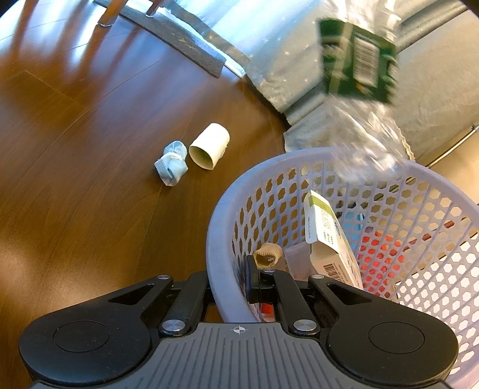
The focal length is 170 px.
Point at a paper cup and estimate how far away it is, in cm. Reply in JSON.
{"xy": [208, 147], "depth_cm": 29.9}
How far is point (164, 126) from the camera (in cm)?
31.2
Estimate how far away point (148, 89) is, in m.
0.330
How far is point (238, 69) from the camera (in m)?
0.938
